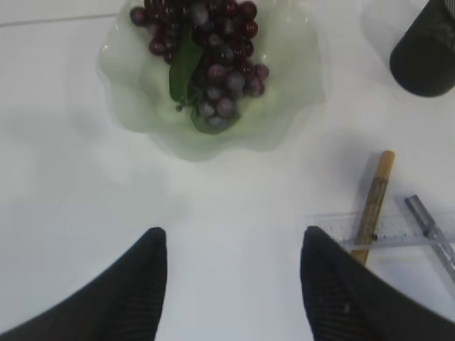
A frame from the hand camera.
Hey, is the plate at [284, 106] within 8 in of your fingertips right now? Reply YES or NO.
NO

